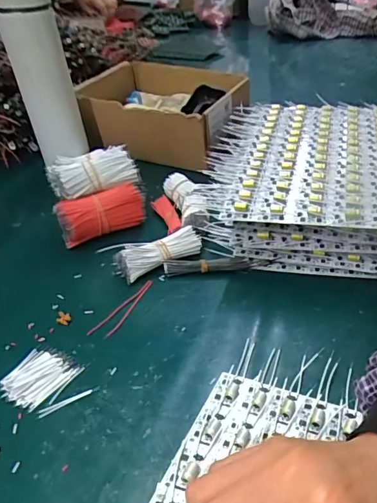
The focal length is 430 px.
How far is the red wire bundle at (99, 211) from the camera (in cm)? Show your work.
Endpoints: (60, 226), (143, 198)
Real size ≈ 10.2 cm
Size in the image = √((143 - 60)² + (226 - 198)²) = 88 px
Distance from the camera = focal length × real size / size in the image = 430 × 10.2 / 88 = 49.8 cm
